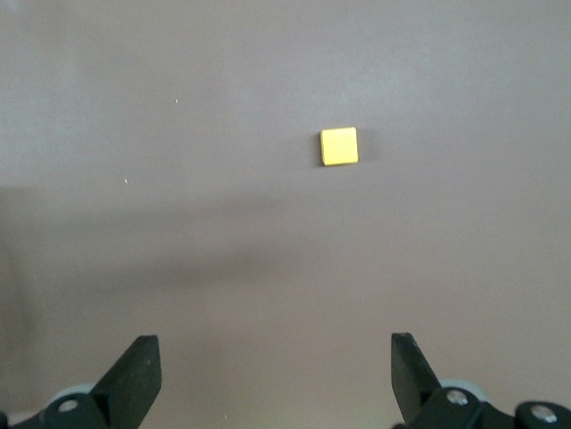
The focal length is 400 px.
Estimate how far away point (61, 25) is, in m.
0.600
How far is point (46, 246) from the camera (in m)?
0.653
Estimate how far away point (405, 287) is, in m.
0.664
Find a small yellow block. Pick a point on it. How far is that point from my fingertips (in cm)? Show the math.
Where the fingertips would meet: pixel (275, 340), depth: about 16.4 cm
Small yellow block: pixel (338, 142), depth: about 61.1 cm
Ahead = object depth - fingertip depth = 61.1 - 16.4 = 44.7 cm
Right of the fingertips: about 6.7 cm
Down from the fingertips: about -14.5 cm
Distance = sqrt(ahead^2 + right^2 + down^2) = sqrt(44.7^2 + 6.7^2 + (-14.5)^2) = 47.5 cm
